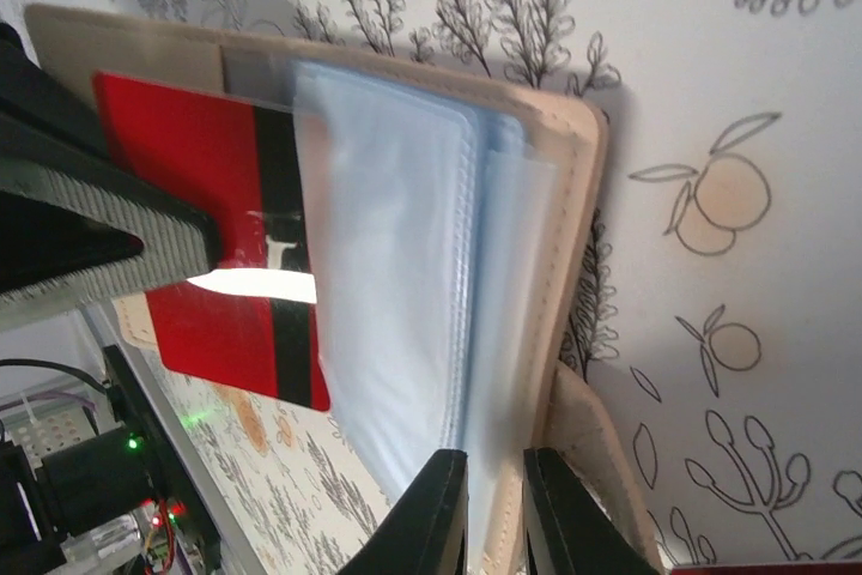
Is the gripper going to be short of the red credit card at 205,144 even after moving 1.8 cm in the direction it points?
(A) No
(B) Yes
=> B
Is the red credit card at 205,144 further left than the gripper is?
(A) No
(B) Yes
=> B
